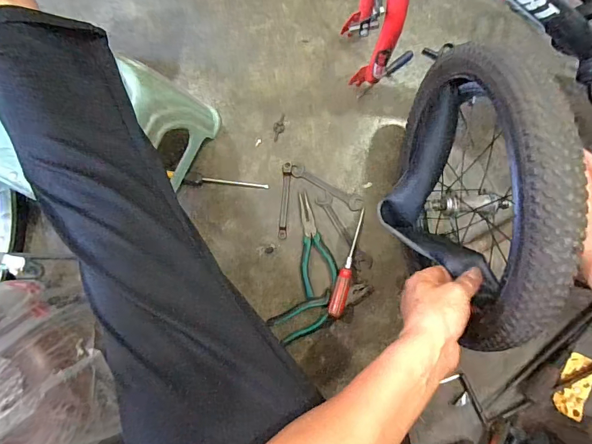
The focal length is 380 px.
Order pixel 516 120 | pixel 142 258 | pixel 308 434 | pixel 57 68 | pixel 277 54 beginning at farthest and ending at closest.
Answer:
pixel 277 54
pixel 57 68
pixel 142 258
pixel 516 120
pixel 308 434

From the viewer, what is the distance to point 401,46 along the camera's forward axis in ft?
2.310

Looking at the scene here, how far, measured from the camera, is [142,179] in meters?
0.439

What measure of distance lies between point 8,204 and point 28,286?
0.252m

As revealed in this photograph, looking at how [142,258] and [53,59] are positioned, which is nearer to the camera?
[142,258]

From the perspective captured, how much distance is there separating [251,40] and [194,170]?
27.3 centimetres

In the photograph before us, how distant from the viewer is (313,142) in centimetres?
71.8

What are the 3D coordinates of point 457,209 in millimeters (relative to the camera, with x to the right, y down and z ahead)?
(215, -16, 506)

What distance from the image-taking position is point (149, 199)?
16.99 inches

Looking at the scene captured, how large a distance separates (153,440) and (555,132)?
0.444m

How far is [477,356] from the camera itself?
691 millimetres

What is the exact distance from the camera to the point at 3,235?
68.8 cm

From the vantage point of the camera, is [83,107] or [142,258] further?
[83,107]

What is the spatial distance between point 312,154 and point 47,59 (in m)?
0.426

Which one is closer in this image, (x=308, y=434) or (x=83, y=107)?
(x=308, y=434)

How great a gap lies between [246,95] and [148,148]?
30.9cm

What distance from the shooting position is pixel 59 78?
0.445 m

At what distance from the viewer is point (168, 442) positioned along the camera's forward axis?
0.339 meters

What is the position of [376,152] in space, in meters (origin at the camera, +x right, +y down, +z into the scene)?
(0.149, -0.129, 0.710)

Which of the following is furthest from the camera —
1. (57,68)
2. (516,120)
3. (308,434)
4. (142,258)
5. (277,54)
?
(277,54)

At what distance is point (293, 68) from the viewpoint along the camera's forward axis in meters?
0.723

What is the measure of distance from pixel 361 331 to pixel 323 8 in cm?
60.4

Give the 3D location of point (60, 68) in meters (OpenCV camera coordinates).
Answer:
(-0.278, -0.181, 0.450)
